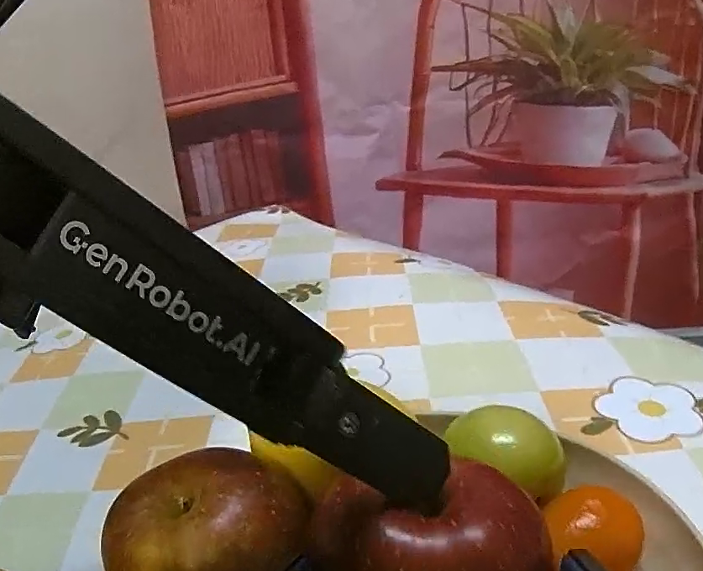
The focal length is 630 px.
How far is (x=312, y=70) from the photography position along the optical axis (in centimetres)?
78.1

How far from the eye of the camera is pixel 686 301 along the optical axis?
870mm

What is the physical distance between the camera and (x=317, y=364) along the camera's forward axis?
0.094 meters

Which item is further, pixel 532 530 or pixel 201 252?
pixel 532 530

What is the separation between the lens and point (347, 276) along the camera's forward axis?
1.521 feet

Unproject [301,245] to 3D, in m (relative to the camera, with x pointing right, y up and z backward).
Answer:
(-0.043, 0.035, -0.540)

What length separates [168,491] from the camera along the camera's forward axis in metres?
0.173

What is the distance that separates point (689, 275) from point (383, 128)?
1.641 ft

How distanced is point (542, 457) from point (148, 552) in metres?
0.128

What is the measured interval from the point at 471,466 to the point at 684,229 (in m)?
0.830

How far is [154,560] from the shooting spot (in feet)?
0.507

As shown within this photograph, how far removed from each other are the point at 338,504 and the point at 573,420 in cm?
17.4

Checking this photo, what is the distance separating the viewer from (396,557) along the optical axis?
123 mm

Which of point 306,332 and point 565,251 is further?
point 565,251

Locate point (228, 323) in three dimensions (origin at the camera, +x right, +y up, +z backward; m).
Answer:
(-0.017, -0.005, -0.086)

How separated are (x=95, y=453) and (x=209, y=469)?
15.5 cm

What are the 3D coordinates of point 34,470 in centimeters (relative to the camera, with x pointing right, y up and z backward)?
(-17.0, -8.7, -29.0)

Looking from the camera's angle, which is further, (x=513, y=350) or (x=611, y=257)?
(x=611, y=257)

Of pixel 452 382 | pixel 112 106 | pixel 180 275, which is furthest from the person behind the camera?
pixel 112 106

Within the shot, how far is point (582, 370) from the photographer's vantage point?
31.6 cm

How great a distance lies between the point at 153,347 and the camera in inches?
3.26

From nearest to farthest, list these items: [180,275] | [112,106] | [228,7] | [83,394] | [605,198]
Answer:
[180,275]
[83,394]
[228,7]
[605,198]
[112,106]

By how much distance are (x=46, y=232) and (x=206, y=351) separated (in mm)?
28
